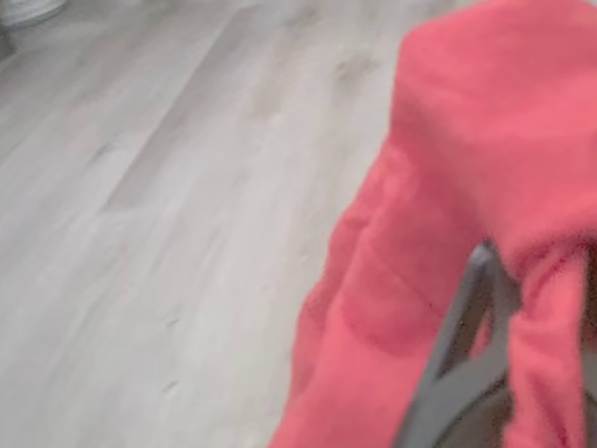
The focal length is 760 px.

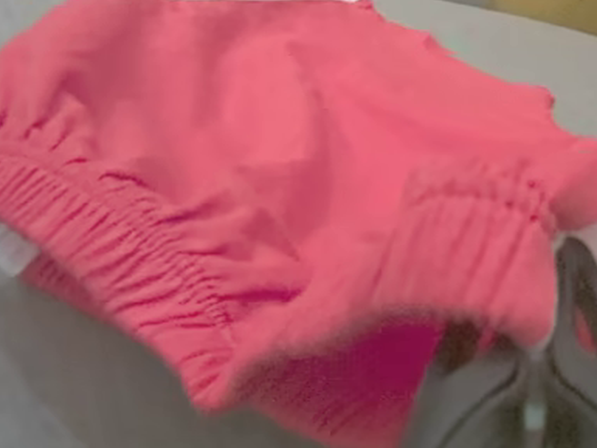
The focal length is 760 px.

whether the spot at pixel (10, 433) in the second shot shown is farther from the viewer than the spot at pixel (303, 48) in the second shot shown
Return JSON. {"value": false}
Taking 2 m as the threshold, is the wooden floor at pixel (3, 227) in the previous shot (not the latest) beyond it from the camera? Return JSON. {"value": false}
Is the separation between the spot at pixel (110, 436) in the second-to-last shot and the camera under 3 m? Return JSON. {"value": true}
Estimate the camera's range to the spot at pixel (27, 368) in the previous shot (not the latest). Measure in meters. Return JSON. {"value_m": 1.3}
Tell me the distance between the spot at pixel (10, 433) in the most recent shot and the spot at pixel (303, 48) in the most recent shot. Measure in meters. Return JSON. {"value_m": 0.2}
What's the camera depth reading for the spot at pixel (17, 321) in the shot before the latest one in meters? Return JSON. {"value_m": 1.4}
